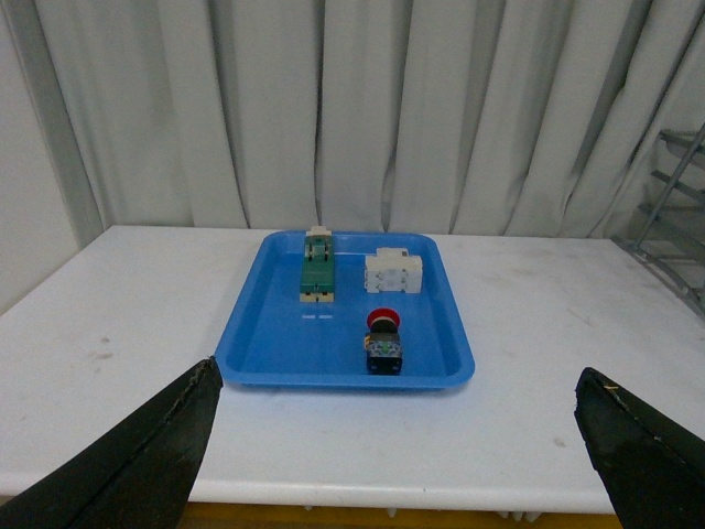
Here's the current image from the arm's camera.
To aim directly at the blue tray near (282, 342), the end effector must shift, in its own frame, down.
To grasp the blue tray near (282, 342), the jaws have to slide left.
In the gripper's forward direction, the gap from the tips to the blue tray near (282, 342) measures 32.7 centimeters.
